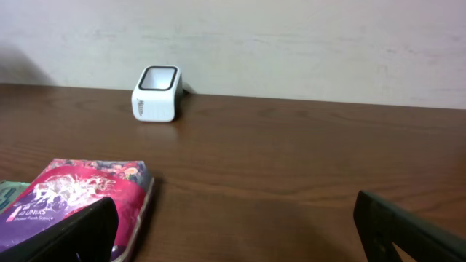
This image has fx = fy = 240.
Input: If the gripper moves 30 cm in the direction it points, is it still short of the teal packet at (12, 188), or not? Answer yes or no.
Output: No.
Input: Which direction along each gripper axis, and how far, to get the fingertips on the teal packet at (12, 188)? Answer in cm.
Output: 26.3 cm left, 11.0 cm down, 15.2 cm forward.
